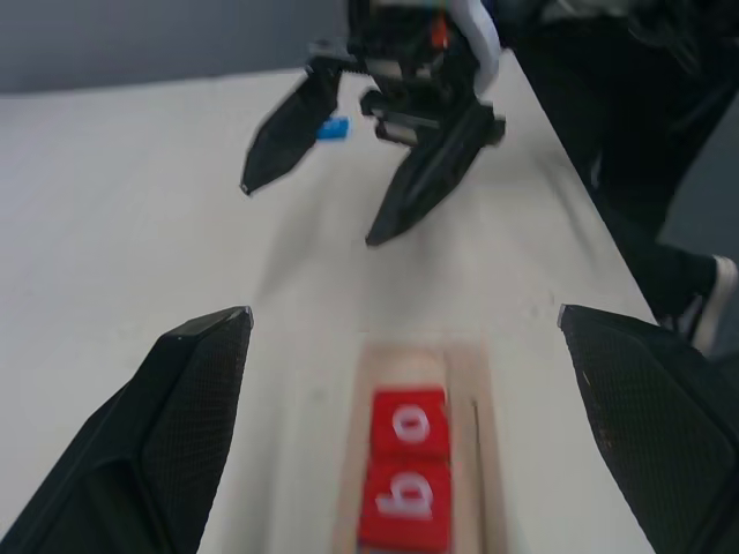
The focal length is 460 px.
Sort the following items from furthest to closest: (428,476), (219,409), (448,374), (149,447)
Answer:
(448,374), (428,476), (219,409), (149,447)

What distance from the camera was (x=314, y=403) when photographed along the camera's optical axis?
20.6cm

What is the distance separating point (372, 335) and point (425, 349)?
0.03m

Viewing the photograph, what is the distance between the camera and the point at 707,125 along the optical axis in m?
0.77

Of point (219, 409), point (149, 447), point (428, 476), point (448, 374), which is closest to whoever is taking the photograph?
point (149, 447)

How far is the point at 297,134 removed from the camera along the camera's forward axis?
0.721 ft

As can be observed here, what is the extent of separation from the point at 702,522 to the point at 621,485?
1.9cm

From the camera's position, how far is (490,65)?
0.661 ft

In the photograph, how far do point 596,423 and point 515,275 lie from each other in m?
0.17

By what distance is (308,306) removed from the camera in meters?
0.25

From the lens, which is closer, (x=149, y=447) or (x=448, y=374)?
(x=149, y=447)

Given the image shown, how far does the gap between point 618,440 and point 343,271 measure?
201 millimetres

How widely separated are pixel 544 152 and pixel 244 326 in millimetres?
311

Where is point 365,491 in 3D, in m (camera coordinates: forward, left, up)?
(0.162, 0.001, -0.074)

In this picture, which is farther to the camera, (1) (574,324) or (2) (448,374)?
(2) (448,374)

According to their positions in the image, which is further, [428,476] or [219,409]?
[428,476]

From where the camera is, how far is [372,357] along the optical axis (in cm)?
21.6

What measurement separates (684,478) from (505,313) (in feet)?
0.55

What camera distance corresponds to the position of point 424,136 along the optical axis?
213 mm

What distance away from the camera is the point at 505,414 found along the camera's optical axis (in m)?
0.19

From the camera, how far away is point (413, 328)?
232mm

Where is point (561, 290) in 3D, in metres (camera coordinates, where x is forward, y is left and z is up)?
(0.239, -0.102, -0.004)

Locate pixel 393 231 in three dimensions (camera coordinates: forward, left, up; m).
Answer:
(0.173, -0.010, 0.020)
